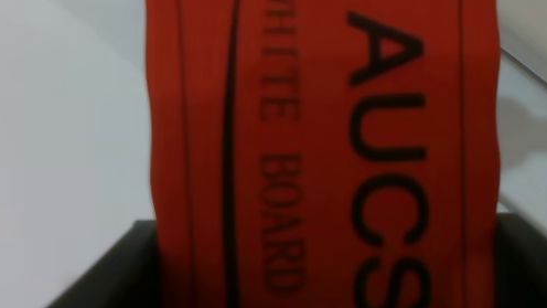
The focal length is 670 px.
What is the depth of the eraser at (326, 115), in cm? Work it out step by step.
Physical span ≈ 5.0 cm
Endpoints: (150, 115), (495, 115)
Apparent span = 495 - 150 = 345 px
Distance from the camera = focal length * physical span / apparent span = 670 * 5.0 / 345 = 9.7 cm
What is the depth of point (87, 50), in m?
0.27
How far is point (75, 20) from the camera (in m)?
0.27
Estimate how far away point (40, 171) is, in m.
0.27
